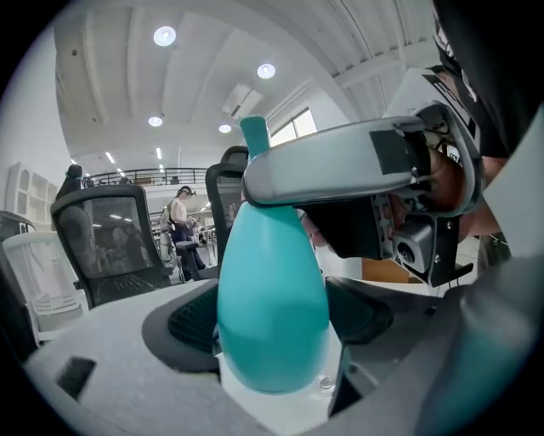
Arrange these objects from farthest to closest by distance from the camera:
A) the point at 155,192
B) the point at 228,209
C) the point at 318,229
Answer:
the point at 155,192, the point at 228,209, the point at 318,229

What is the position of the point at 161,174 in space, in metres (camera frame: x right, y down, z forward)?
(-4.524, -1.787, 4.153)

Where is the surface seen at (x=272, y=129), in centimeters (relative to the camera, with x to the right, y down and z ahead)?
(1.0, -369.4, 477.6)

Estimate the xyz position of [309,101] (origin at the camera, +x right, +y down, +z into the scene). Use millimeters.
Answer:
(1243, -3832, 3288)

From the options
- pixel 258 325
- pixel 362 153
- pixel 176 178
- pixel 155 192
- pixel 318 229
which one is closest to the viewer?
pixel 362 153

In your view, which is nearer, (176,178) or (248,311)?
(248,311)

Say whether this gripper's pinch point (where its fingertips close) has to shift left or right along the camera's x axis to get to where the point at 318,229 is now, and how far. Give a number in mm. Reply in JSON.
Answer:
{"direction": "right", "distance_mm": 30}

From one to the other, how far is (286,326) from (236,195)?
0.57 meters

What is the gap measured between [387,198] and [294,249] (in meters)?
0.09

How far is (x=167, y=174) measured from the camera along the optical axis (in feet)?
14.25

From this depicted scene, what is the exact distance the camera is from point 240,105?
11.643 feet

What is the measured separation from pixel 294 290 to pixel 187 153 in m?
6.56

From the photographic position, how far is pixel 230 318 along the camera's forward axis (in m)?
0.08

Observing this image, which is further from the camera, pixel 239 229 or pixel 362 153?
pixel 239 229

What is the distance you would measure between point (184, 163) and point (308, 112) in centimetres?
541.8

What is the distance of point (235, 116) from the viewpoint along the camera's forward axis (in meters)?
4.36

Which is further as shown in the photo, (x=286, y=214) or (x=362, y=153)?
(x=286, y=214)

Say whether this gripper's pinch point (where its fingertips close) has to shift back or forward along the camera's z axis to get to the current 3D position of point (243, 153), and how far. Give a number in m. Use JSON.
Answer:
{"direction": "forward", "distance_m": 0.523}

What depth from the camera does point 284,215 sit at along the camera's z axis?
9.4 centimetres

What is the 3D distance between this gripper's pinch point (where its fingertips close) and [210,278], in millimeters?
708

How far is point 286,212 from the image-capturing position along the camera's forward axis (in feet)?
0.31

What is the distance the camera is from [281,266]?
0.263 feet

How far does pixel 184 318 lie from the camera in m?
0.06

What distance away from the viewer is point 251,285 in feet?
0.25

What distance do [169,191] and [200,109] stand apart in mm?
3404

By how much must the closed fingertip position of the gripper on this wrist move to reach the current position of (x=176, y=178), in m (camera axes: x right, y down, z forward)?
(-4.092, -1.728, 4.488)

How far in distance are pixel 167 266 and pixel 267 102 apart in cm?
586.9
